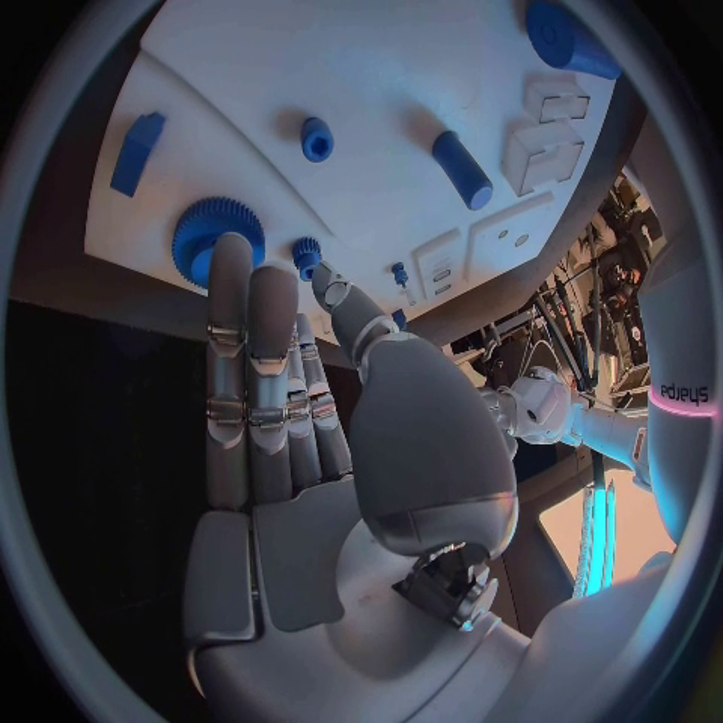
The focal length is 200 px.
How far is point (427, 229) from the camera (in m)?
0.161
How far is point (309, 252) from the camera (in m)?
0.135
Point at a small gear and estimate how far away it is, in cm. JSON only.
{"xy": [308, 253], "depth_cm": 13.5}
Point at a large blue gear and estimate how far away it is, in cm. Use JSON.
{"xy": [210, 234], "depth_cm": 8.6}
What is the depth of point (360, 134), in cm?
7.5
